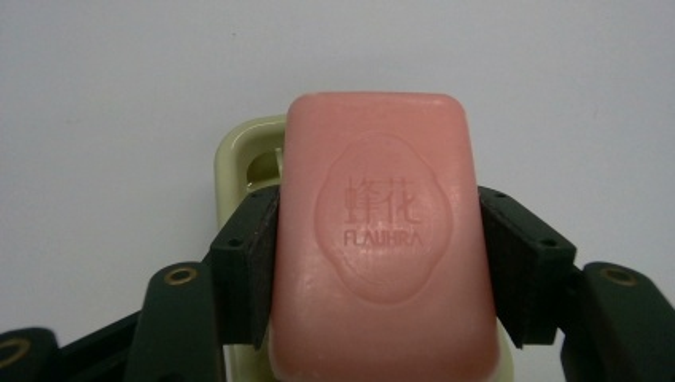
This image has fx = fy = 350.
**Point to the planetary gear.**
planetary gear not found

**Could you check which is nearer to the camera, the pale yellow-green soap dish at x=242, y=150 or the spot at x=142, y=66?**
the pale yellow-green soap dish at x=242, y=150

